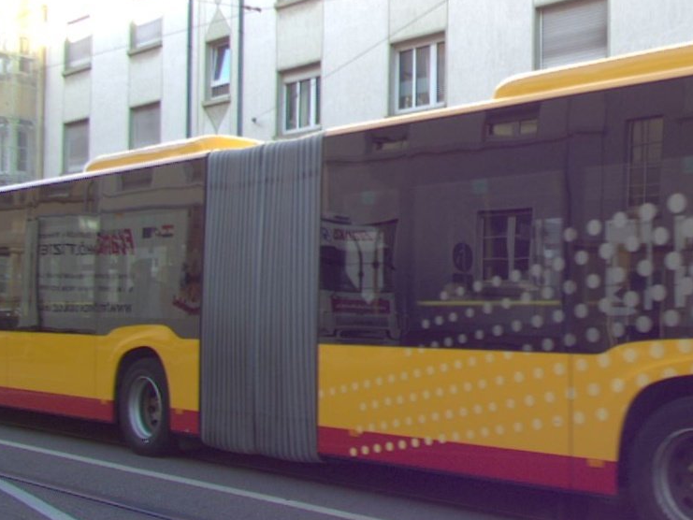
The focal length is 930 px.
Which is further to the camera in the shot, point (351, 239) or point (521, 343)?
point (351, 239)

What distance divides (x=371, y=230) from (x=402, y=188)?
0.39m

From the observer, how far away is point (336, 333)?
7.41 metres

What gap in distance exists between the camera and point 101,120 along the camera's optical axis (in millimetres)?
31077

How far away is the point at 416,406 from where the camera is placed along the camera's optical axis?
6.64 m

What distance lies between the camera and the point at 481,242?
9.44 meters

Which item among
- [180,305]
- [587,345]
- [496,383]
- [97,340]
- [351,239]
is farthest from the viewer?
[97,340]

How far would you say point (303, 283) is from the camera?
7.67 meters

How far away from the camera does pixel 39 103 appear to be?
3396cm

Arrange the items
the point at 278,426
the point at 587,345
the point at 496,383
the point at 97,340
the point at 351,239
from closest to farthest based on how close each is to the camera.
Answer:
the point at 587,345 < the point at 496,383 < the point at 351,239 < the point at 278,426 < the point at 97,340

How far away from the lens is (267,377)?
8020 mm

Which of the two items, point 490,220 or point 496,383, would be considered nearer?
point 496,383

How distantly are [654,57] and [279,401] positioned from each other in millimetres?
4142

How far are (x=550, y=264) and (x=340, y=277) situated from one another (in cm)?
202

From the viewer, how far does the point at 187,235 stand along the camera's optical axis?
1302 centimetres

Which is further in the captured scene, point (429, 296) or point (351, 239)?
point (351, 239)

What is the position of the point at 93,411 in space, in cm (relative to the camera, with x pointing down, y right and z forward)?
(150, -249, 1014)

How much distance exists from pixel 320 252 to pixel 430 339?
144cm

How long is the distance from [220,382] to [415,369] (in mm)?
2587

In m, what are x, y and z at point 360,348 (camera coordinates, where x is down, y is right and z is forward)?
(0.65, 0.13, 7.19)

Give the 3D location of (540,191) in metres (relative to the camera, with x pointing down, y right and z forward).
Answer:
(-0.60, 1.73, 8.21)

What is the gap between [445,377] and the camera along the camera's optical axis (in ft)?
21.2

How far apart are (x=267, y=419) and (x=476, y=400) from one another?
234 cm
